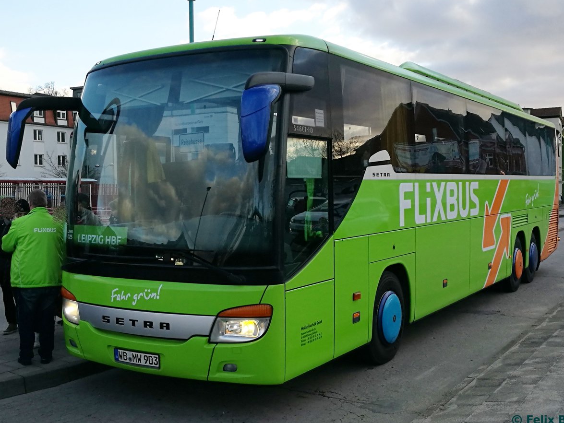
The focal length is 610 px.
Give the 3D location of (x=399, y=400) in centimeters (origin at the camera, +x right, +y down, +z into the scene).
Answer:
(108, 174, 565)

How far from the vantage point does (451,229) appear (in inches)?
331

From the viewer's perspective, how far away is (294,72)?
5188 millimetres

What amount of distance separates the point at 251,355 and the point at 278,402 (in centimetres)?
102

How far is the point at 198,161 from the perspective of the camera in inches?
199

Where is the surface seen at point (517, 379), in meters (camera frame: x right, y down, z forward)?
(2.13, 1.52, 5.55)

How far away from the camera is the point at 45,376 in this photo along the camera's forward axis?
20.3ft

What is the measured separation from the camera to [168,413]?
5.38 metres

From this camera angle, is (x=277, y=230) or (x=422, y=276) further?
(x=422, y=276)

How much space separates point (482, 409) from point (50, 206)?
66.9 ft

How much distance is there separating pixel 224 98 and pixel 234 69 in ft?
0.94

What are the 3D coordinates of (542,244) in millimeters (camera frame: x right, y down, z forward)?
(5633, 710, 13261)

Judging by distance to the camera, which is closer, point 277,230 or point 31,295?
point 277,230

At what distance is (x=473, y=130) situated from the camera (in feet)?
31.4

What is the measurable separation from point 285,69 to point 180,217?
150cm

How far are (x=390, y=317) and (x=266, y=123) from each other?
341 cm

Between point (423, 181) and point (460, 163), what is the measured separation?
61.1 inches

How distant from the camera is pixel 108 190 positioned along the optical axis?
5416mm

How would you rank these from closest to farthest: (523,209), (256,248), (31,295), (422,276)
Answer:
(256,248) → (31,295) → (422,276) → (523,209)

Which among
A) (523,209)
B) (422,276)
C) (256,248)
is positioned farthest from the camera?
(523,209)

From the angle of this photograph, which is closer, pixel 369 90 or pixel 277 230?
pixel 277 230

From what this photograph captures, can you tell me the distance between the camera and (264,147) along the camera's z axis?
413 centimetres

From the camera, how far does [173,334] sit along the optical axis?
16.4 ft
